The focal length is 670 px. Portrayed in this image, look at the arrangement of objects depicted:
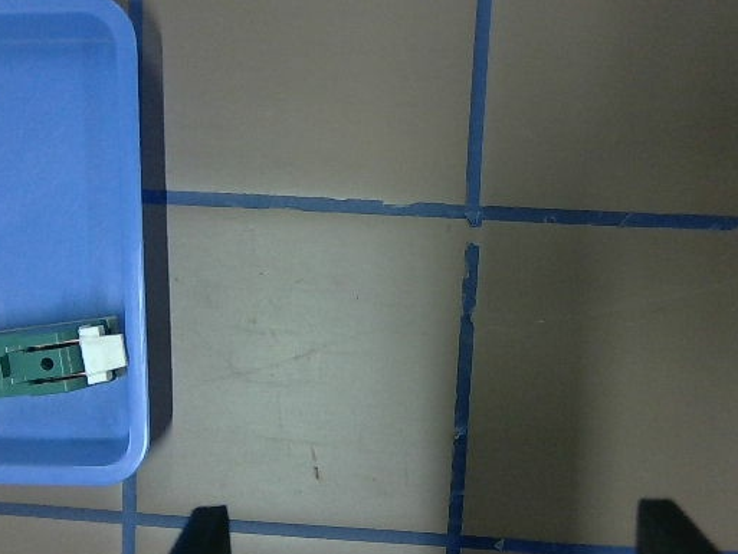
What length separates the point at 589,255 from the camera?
1.509 feet

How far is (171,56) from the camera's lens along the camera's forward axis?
46.6 centimetres

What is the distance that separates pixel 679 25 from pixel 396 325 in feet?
0.913

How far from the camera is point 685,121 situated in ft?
1.470

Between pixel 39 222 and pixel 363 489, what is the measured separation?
30.2 centimetres

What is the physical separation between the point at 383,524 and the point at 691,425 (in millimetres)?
230

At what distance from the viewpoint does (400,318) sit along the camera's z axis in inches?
18.58

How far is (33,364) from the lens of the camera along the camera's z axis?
0.441 metres

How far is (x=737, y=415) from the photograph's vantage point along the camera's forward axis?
0.464 meters

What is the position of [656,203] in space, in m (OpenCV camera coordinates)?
(0.197, -0.050, 0.454)

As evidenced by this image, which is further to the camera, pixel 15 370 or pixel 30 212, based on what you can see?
pixel 30 212

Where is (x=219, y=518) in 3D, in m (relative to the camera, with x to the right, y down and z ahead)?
(-0.031, 0.051, 0.141)

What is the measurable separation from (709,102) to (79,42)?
17.04 inches

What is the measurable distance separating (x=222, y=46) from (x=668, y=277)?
0.346m

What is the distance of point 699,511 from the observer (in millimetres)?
471

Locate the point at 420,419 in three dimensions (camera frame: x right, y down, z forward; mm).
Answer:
(37, 102, 478)

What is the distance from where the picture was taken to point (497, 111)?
45.5 cm

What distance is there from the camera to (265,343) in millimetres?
480

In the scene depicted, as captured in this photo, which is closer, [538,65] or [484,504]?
[538,65]

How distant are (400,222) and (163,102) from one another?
0.186 meters

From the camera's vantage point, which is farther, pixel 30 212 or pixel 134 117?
pixel 30 212
